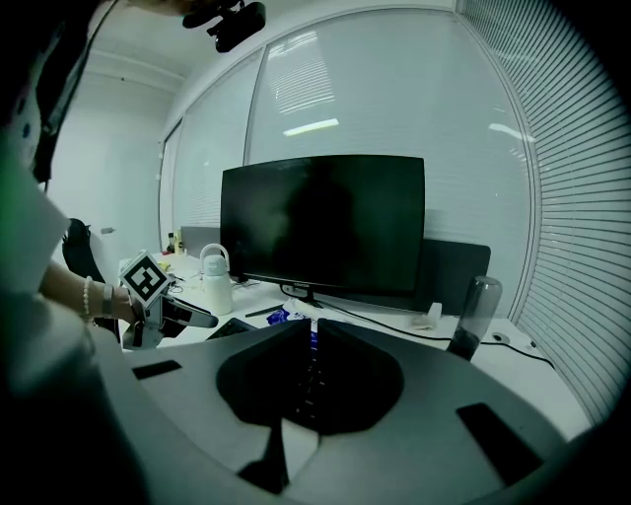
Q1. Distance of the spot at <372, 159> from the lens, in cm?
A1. approx. 33.2 cm

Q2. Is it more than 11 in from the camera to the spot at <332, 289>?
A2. yes

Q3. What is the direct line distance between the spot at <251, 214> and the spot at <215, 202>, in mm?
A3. approx. 651 mm

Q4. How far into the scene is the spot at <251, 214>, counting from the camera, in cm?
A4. approx. 42.2 cm

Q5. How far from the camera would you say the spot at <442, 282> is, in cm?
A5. approx. 37.1 cm

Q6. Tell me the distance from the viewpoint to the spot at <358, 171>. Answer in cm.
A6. approx. 34.3 cm

